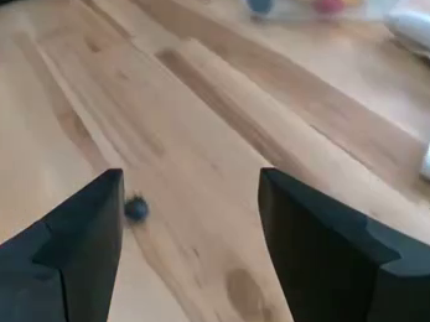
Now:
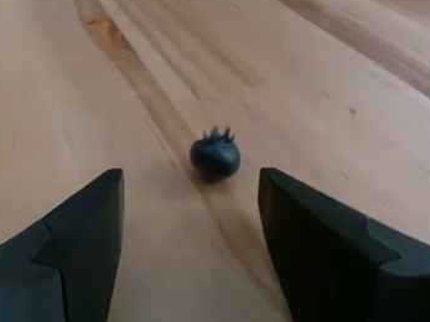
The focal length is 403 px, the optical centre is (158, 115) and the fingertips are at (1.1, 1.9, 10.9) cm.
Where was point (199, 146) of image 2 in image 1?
[127, 204]
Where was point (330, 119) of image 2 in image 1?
[202, 175]
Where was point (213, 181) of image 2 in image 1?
[135, 224]
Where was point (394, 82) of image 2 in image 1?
[243, 144]
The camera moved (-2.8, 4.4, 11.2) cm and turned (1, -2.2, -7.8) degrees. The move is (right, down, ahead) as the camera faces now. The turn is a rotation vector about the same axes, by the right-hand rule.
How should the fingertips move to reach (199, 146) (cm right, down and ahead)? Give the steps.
Same point in image 1: (127, 204)
Lens distortion: small
Corrected for the turn = (127, 204) rotated by (-1, 2.2, 7.8) degrees = (130, 207)
Disparity in x = 130 − 199 = -69 px
Pixels from centre = 130 − 158 = -28 px
Depth = (focal length × move right − pixels from centre × move ahead) ÷ disparity = (403 × (-2.8) − (-28) × 11.2) ÷ (-69) = (-1128.4 − (-313.6)) ÷ (-69) = -814.8 ÷ (-69) = 11.8 cm
Right of the camera = (x − centre x) × depth ÷ focal length = (199 − 158) × 11.8 ÷ 403 = 1.2 cm
Down from the camera = (y − centre y) × depth ÷ focal length = (146 − 115) × 11.8 ÷ 403 = 0.9 cm
From the fingertips = (right, down, depth) − fingertips = (1.2, 0.9, 11.8) − (1.1, 1.9, 10.9) = (0.1, -1.0, 0.9) cm
Is that point where the fingertips would close? maybe
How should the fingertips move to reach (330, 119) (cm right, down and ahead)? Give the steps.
Same point in image 1: (202, 175)
Lens distortion: small
Corrected for the turn = (202, 175) rotated by (-1, 2.2, 7.8) degrees = (209, 189)
Disparity in x = 209 − 330 = -121 px
Pixels from centre = 209 − 158 = 51 px
Depth = (focal length × move right − pixels from centre × move ahead) ÷ disparity = (403 × (-2.8) − 51 × 11.2) ÷ (-121) = (-1128.4 − 571.2) ÷ (-121) = -1699.6 ÷ (-121) = 14.0 cm
Right of the camera = (x − centre x) × depth ÷ focal length = (330 − 158) × 14.0 ÷ 403 = 6.0 cm
Down from the camera = (y − centre y) × depth ÷ focal length = (119 − 115) × 14.0 ÷ 403 = 0.1 cm
From the fingertips = (right, down, depth) − fingertips = (6.0, 0.1, 14.0) − (1.1, 1.9, 10.9) = (4.9, -1.8, 3.1) cm
Is that point where the fingertips would close? no
